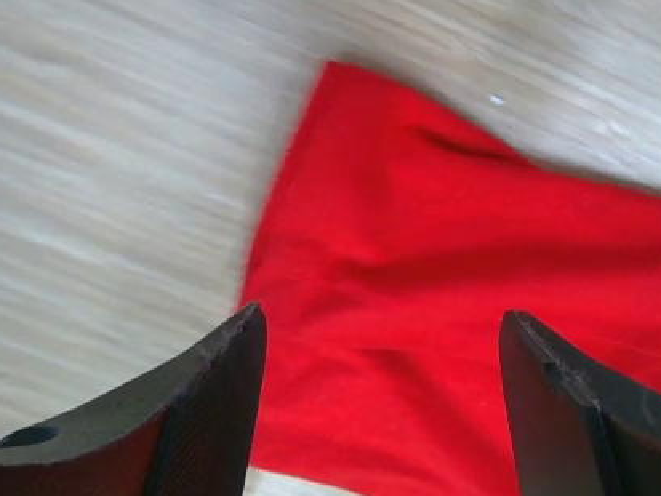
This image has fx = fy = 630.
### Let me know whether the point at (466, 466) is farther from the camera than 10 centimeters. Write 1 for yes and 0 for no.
1

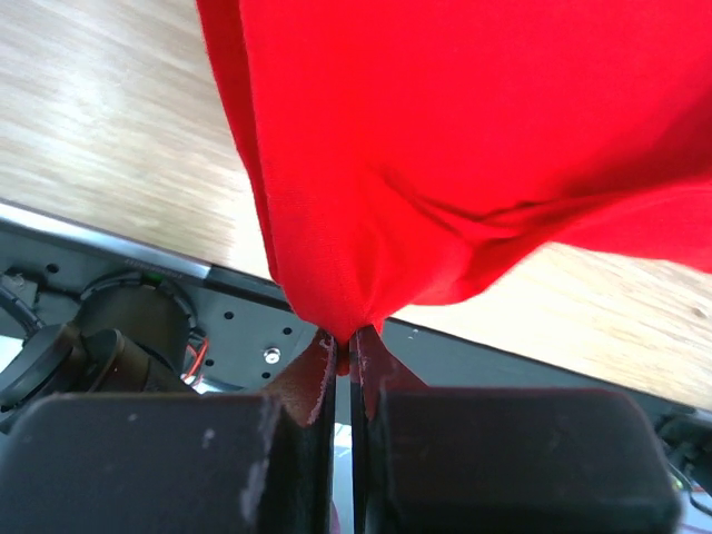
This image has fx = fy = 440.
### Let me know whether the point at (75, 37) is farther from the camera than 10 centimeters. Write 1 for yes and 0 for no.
1

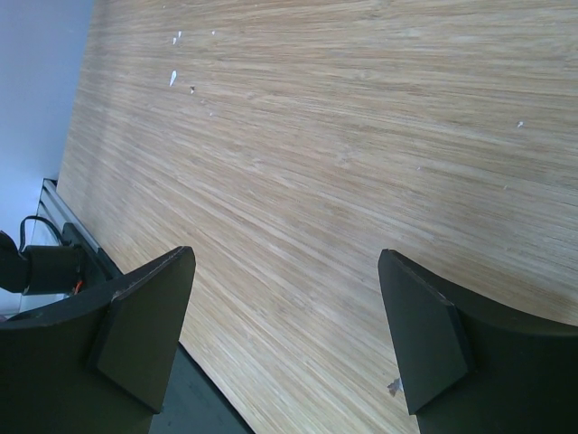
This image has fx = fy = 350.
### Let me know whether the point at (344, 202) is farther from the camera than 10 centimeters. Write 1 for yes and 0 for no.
1

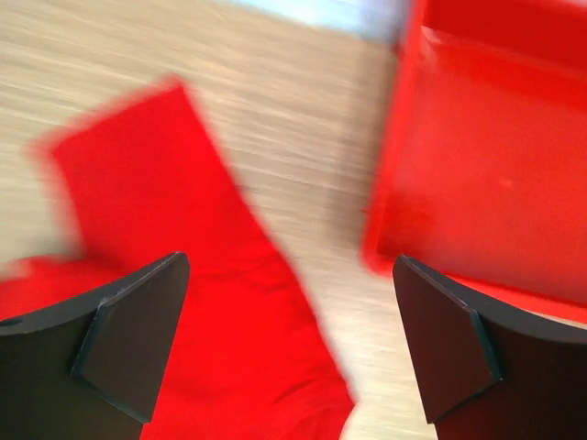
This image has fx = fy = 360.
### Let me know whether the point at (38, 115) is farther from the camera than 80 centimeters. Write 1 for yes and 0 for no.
0

